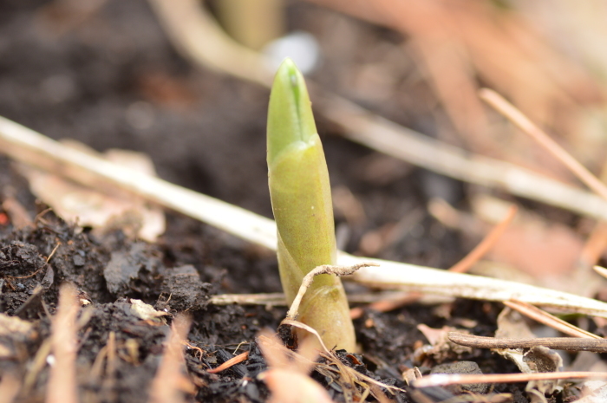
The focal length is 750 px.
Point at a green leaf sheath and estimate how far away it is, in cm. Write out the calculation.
Pixel: (304, 207)
Endpoints: (283, 61), (328, 345)
Size in pixels = √((328 - 283)² + (345 - 61)²) = 288 px
Actual size ≈ 4.0 cm
Depth = focal length · actual size / size in pixels = 750 · 4.0 / 288 = 10.4 cm
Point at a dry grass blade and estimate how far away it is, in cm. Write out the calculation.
Pixel: (454, 268)
Endpoints: (352, 318), (515, 214)
Size in pixels = √((515 - 352)² + (318 - 214)²) = 193 px
Actual size ≈ 3.4 cm
Depth = focal length · actual size / size in pixels = 750 · 3.4 / 193 = 13.2 cm
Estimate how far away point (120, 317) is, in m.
0.10
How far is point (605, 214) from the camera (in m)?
0.17
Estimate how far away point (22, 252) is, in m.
0.11
